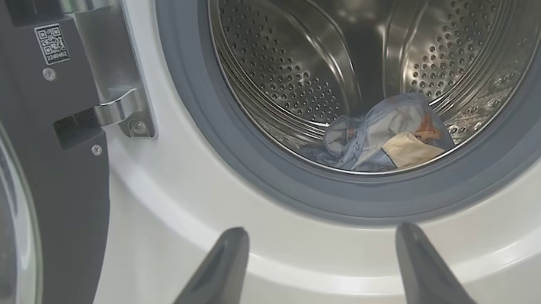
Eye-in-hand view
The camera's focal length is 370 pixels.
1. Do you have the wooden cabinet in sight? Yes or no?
no
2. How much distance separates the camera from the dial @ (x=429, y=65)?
not found
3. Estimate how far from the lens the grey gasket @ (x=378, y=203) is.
about 0.345 meters
